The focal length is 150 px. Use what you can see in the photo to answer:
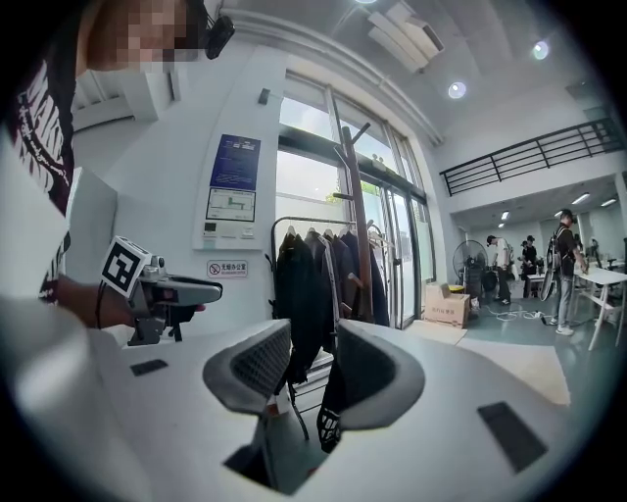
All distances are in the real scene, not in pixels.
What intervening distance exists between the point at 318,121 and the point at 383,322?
257.4 cm

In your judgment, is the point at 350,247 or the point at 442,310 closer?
the point at 350,247

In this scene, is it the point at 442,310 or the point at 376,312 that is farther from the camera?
the point at 442,310

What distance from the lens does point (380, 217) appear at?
2068mm

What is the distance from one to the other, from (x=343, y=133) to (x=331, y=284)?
70.5 cm

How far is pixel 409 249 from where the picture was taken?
93.62 inches

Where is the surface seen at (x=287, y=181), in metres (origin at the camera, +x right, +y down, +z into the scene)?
(-0.262, -0.689, 1.426)

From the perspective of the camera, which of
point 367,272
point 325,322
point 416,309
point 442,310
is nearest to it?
point 367,272

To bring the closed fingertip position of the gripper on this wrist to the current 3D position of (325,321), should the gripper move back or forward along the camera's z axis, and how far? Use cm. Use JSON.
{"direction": "forward", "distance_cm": 63.3}

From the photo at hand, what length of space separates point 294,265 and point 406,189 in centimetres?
278.3

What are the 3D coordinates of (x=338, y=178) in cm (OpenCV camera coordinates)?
(32.3, -89.8, 177.4)

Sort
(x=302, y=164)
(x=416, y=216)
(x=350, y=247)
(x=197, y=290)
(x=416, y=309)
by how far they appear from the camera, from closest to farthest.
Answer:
(x=197, y=290) → (x=350, y=247) → (x=302, y=164) → (x=416, y=309) → (x=416, y=216)

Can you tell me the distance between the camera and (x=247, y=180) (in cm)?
88.8

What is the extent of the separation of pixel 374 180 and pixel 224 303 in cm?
240.6

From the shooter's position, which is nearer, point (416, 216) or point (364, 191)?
point (364, 191)

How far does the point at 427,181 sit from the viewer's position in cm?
288.2

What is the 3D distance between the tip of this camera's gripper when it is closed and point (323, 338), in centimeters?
78.6

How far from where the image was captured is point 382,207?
2104mm

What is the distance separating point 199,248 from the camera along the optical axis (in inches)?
28.86

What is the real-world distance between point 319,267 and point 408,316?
2.409 metres

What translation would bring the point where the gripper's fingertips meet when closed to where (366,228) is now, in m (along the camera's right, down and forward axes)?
(0.172, -0.115, 0.331)

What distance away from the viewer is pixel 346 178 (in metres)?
1.704

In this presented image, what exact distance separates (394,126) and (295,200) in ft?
12.467

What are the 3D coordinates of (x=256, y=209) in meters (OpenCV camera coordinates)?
(-0.368, -0.257, 0.903)

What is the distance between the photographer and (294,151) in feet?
4.825

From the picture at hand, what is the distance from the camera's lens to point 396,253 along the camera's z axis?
2066mm

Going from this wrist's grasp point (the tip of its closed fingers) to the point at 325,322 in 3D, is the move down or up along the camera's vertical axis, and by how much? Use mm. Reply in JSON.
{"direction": "down", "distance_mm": 335}
